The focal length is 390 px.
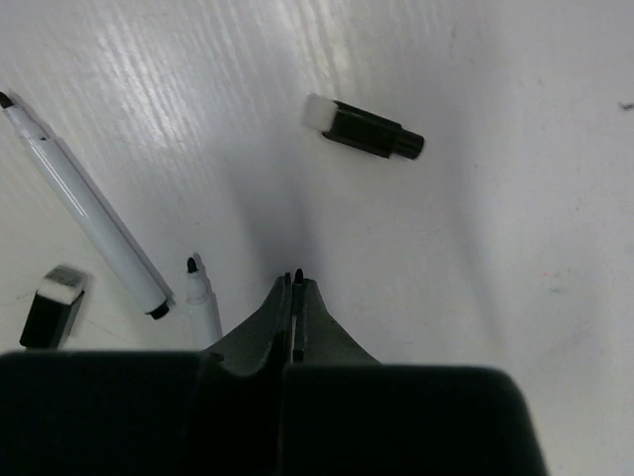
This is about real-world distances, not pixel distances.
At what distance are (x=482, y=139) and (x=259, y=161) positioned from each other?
0.082m

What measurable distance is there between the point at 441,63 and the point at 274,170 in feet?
0.221

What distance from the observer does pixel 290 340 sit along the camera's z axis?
90mm

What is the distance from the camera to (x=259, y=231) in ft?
0.475

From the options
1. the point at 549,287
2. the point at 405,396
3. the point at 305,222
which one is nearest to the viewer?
the point at 405,396

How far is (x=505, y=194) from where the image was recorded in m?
0.152

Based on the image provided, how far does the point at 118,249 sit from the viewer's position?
5.32 inches

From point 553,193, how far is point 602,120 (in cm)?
3.1

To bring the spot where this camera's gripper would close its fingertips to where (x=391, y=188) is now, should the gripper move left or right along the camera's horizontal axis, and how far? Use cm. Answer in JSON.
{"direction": "right", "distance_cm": 3.4}

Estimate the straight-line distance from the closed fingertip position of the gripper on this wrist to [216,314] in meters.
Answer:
0.037

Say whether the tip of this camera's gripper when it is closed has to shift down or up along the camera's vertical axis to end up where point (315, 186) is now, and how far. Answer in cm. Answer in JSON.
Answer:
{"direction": "up", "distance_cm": 3.7}

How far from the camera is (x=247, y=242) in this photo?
146mm

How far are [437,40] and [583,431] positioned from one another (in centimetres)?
21.7

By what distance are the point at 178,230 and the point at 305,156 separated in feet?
0.175

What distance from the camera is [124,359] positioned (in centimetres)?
3.6

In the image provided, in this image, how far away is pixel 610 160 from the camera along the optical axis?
152 millimetres

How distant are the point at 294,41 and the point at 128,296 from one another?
0.361 ft

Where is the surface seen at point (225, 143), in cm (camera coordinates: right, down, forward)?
(-3.1, -3.3, 13.2)

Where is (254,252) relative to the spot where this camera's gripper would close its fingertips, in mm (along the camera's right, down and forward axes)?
(-17, -13, -2)

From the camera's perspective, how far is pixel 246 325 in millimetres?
97

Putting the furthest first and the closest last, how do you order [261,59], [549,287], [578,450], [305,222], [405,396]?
[578,450], [549,287], [305,222], [261,59], [405,396]

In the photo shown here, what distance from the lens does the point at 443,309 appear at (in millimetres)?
168

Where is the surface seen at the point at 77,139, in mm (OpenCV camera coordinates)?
(-78, -33, 125)

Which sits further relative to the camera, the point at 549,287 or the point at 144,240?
the point at 549,287

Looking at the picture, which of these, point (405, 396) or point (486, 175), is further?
point (486, 175)

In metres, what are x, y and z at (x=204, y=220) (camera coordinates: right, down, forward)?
(-0.040, -0.007, 0.141)

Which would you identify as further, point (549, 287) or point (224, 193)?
point (549, 287)
